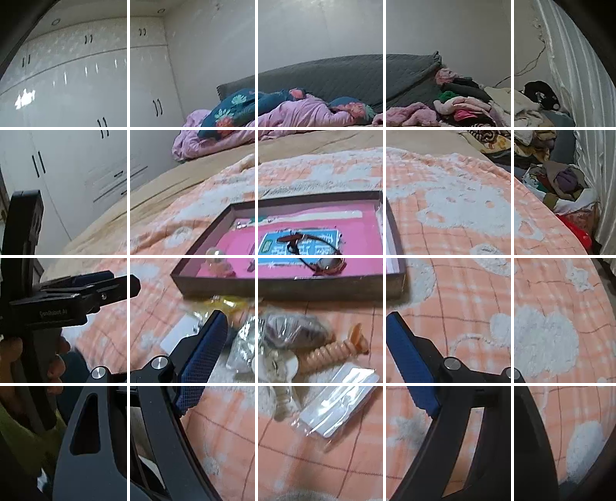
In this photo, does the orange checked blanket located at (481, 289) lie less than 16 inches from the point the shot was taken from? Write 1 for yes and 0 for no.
1
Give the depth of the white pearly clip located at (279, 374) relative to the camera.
The distance between the lens and the white pearly clip located at (279, 374) is 7.2 inches.
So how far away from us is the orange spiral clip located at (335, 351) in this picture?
The image puts the orange spiral clip located at (335, 351) at a depth of 8.1 inches.
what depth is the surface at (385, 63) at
Relative to the camera, the surface at (385, 63) sits at a depth of 56.4 inches.
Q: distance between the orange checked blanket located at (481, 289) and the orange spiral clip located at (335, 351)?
The estimated distance from the orange spiral clip located at (335, 351) to the orange checked blanket located at (481, 289) is 7.5 inches.
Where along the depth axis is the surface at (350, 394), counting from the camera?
From where the picture was taken, the surface at (350, 394) is about 6.6 inches away.
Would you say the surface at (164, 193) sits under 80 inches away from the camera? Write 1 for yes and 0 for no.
1
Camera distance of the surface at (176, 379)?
The z-distance from the camera to the surface at (176, 379) is 2.6 inches.
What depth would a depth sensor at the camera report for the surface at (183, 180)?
From the look of it, the surface at (183, 180) is 40.2 inches from the camera.
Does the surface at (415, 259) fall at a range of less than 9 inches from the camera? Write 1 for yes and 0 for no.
0
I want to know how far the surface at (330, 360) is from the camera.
The range from the camera to the surface at (330, 360) is 8.0 inches.
